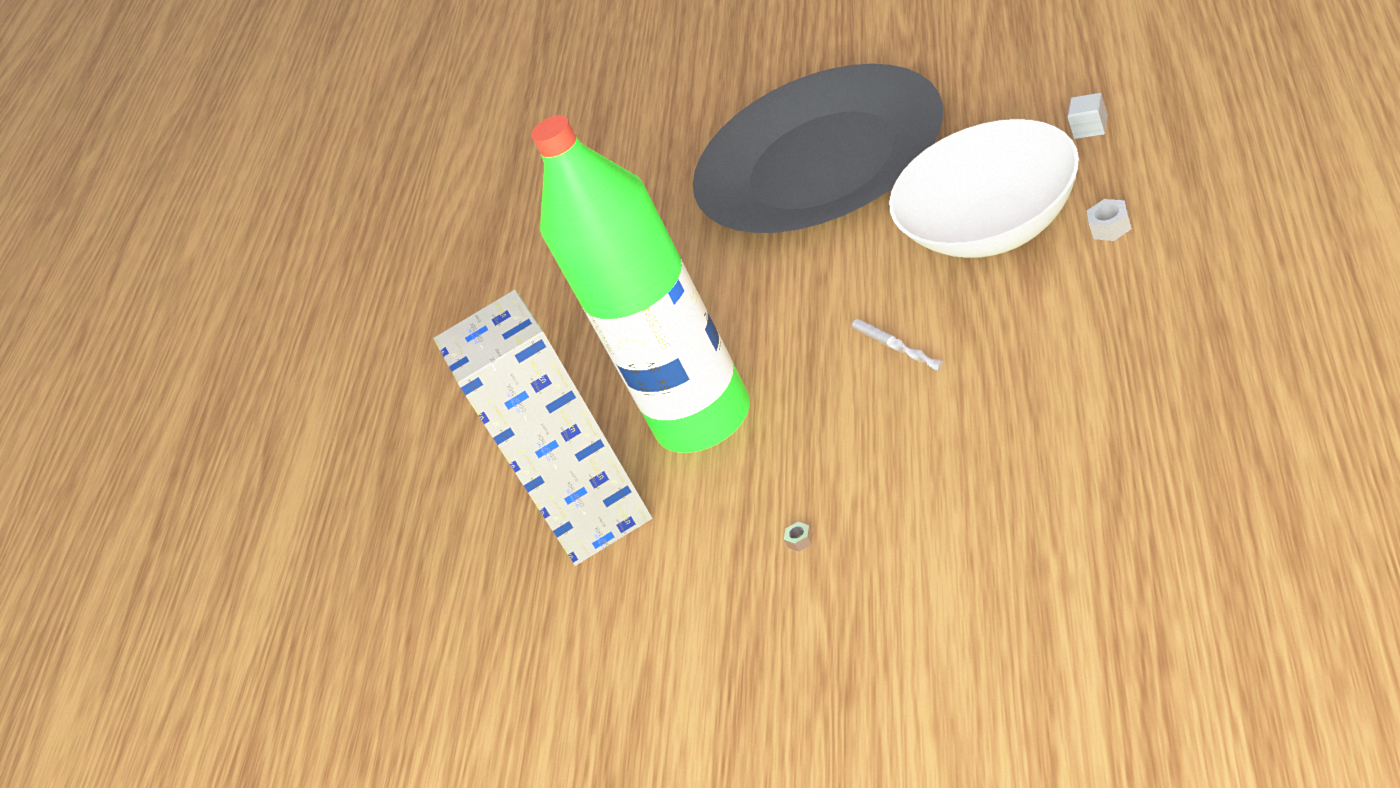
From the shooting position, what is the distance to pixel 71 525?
178.2 cm

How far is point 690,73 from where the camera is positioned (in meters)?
1.958

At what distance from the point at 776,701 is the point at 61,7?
2051mm

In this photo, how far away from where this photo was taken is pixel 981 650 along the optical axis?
124.7 cm

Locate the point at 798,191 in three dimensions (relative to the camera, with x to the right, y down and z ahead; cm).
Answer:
(9.4, -19.2, 171.5)

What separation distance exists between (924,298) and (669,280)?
0.250 metres

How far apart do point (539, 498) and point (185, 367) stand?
2.174 ft

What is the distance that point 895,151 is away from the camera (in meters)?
1.700

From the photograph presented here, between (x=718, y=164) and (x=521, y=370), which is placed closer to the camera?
(x=521, y=370)

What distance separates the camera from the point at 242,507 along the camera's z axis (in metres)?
1.695

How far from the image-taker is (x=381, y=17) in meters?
2.360

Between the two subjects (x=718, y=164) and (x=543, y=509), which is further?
(x=718, y=164)

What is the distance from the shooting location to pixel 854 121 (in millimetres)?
1765

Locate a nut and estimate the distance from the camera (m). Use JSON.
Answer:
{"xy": [796, 532], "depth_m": 1.391}

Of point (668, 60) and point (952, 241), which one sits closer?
point (952, 241)

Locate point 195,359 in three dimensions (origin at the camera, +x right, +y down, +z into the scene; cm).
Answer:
(-53.6, -3.7, 191.9)

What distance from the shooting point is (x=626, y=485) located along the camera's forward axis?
1441mm

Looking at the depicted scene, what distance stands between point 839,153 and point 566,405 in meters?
0.490
